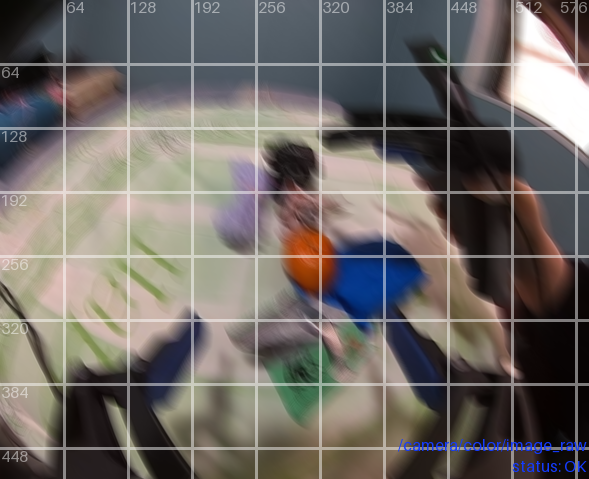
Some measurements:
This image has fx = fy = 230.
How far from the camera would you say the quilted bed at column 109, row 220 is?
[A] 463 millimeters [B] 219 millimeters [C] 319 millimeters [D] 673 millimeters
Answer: [B]
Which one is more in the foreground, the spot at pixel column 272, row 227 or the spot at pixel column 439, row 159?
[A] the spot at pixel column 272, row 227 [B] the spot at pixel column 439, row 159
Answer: [B]
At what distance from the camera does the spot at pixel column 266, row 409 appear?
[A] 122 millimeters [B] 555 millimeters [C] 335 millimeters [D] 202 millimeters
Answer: [A]
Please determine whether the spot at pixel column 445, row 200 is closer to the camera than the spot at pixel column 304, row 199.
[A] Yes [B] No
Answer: [A]
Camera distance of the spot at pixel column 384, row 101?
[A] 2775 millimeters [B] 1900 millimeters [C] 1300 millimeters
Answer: [C]
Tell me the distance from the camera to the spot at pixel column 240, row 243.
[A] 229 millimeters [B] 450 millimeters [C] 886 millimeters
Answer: [A]
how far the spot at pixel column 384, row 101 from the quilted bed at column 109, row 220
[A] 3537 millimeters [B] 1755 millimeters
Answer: [B]
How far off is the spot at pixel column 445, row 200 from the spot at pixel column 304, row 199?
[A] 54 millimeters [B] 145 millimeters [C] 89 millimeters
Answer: [B]
